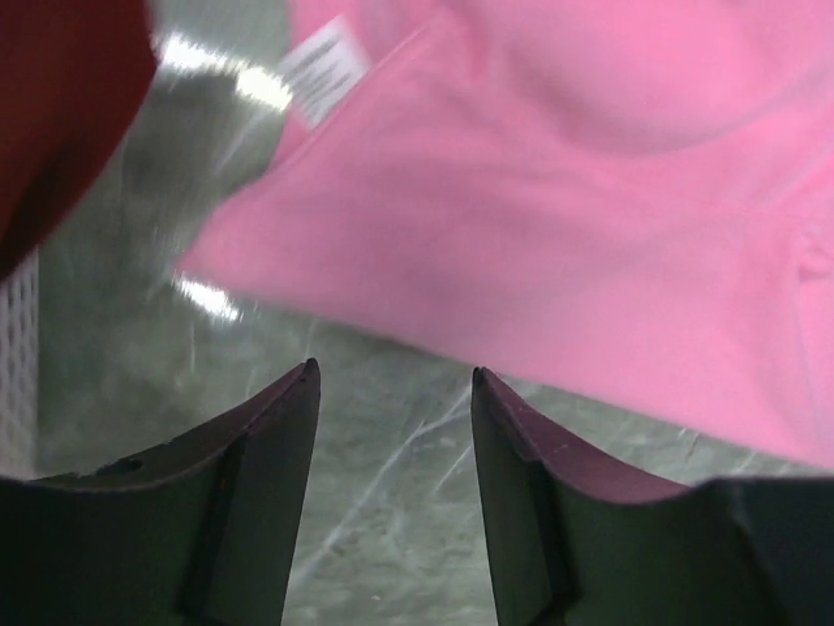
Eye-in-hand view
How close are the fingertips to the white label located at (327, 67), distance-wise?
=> 11.8 cm
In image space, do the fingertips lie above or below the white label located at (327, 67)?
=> below
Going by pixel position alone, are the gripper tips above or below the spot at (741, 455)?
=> above
